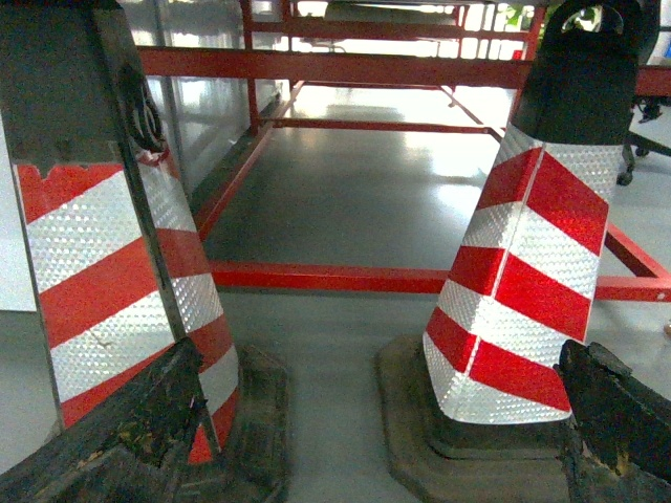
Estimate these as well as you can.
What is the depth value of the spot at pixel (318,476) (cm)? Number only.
64.3
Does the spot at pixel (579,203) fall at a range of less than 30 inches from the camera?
Yes.
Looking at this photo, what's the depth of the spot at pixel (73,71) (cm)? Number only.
35.5
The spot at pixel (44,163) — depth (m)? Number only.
0.379
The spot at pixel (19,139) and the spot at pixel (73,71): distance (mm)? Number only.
80
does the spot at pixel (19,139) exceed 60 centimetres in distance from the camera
No.
